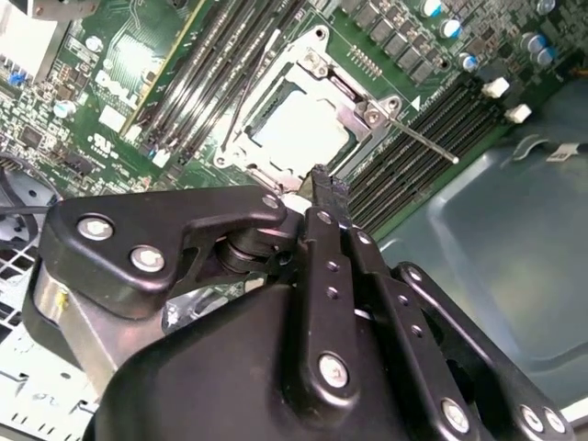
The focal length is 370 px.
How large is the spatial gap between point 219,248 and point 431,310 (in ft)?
0.213

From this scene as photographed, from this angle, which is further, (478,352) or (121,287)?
(478,352)

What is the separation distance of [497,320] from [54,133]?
0.873 feet

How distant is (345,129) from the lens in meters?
0.211

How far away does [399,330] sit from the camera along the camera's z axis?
8.1cm

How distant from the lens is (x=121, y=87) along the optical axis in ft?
0.691

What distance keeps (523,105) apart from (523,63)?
1.00 inches

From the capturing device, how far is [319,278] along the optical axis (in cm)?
8.5

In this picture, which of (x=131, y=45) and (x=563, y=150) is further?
(x=131, y=45)

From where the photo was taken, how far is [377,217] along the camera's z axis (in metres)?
0.244

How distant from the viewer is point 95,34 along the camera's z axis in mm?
196

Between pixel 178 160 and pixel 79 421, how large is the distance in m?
0.195

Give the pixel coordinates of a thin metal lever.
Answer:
(424, 142)

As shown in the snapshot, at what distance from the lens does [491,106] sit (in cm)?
19.8

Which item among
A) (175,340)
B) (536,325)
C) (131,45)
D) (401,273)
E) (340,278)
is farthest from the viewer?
(131,45)

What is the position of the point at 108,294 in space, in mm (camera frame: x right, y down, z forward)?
(-34, 14, 66)

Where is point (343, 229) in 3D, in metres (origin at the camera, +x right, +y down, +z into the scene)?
(0.017, 0.004, 0.125)

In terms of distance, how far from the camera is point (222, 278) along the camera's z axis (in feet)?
0.348
